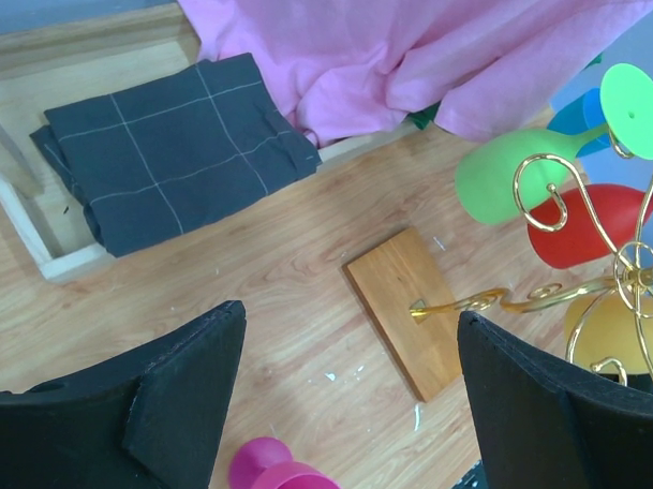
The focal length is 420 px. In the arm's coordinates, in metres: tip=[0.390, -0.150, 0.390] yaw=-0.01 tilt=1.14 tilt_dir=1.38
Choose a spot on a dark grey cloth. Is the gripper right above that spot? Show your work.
Dark grey cloth: pixel (161, 158)
Going straight down, the gripper lands at: (231, 342)
Offset right in the picture ≈ -0.098 m
Offset up in the picture ≈ 0.190 m
Picture right, in the arm's axes = (cos(yaw), sin(yaw)) = (cos(-0.01), sin(-0.01)) = (1.000, -0.010)
Picture up, in the arm's axes = (-sin(yaw), cos(yaw)) = (0.010, 1.000)
Move = offset right × picture right + offset up × picture up = -0.098 × (1.000, -0.010) + 0.190 × (0.010, 1.000) = (-0.096, 0.191) m
Goal = tip + move = (0.390, -0.150) + (-0.096, 0.191) = (0.294, 0.041) m
Length of the move = √((-0.096)² + 0.191²) = 0.214 m
Lined up (within 0.02 m)? 0.214 ≥ 0.02, so no
